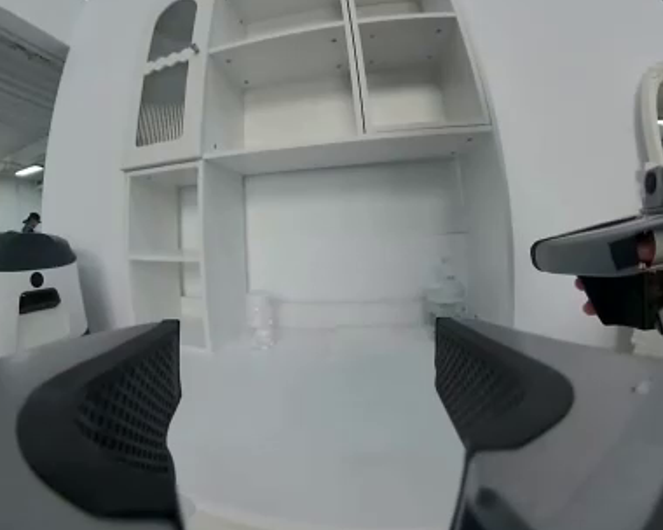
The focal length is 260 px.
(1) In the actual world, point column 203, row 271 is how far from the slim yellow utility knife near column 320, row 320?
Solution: No slim yellow utility knife in view
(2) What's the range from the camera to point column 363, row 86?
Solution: 49.2 centimeters
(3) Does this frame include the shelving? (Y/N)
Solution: Y
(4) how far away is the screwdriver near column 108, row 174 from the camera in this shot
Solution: No screwdriver visible
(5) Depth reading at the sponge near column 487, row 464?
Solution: Sponge not visible
